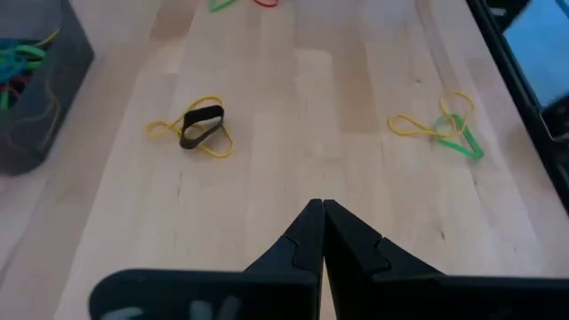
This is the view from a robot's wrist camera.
Input: Which one is closer up, the spot at <199, 306> or the spot at <434, 255>?
Output: The spot at <199, 306>, it seems.
Input: How much distance separates the camera from the spot at <28, 162>?
Output: Depth: 26.2 centimetres.
Input: The spot at <449, 251> is how far from the camera?
Output: About 26.4 centimetres from the camera.
Input: Find the distance between the spot at <84, 24> and the camera.
Output: Approximately 36.9 centimetres.
Input: Does the gap between the lens and the spot at <281, 260> exceed 4 centimetres?
Output: yes
Input: How far does the spot at <319, 225> lie from the point of view of this shot?
Output: The depth is 8.2 centimetres.
